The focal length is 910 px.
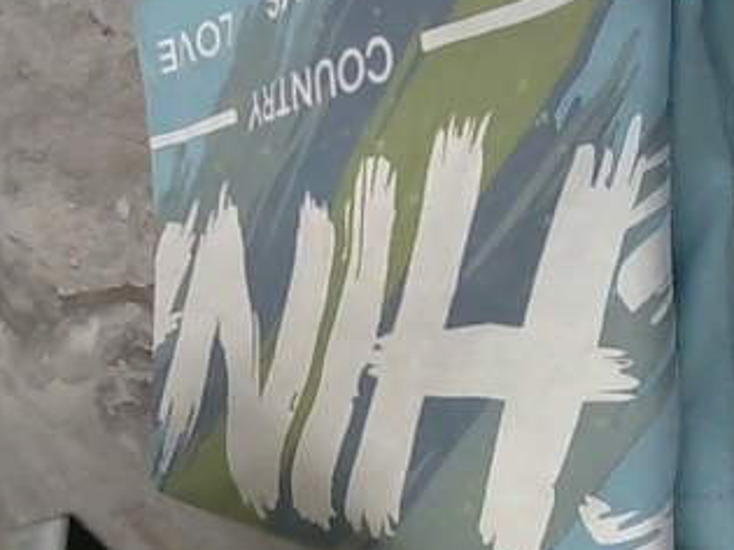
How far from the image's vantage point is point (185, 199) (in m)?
0.338

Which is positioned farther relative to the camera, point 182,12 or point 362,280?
point 182,12

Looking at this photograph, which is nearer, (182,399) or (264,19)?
(264,19)

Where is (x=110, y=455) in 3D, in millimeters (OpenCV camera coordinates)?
(-133, 93, 455)

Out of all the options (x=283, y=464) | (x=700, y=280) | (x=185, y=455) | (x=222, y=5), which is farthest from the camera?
(x=185, y=455)

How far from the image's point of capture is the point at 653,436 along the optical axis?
0.643 ft

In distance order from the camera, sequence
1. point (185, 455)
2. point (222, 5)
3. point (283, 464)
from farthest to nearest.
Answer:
point (185, 455) → point (222, 5) → point (283, 464)

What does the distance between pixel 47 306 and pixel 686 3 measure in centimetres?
38.6

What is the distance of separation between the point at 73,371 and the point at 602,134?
13.83 inches

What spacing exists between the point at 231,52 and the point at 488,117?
11.8 centimetres

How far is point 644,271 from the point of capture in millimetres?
197

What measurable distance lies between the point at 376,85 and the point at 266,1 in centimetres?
6.0

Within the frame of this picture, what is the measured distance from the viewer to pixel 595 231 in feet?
0.673

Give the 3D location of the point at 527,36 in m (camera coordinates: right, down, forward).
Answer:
(0.036, -0.054, 0.219)

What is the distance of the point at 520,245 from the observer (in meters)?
0.221

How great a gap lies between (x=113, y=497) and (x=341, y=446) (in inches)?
9.27

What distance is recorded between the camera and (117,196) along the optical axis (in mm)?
427

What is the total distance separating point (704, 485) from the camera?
203 millimetres

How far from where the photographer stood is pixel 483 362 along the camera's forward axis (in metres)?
0.228

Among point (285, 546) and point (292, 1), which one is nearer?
point (292, 1)

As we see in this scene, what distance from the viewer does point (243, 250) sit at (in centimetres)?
31.1

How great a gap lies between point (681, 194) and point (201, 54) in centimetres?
18.4

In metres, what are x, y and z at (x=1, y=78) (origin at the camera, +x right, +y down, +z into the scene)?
(-0.210, -0.113, 0.512)
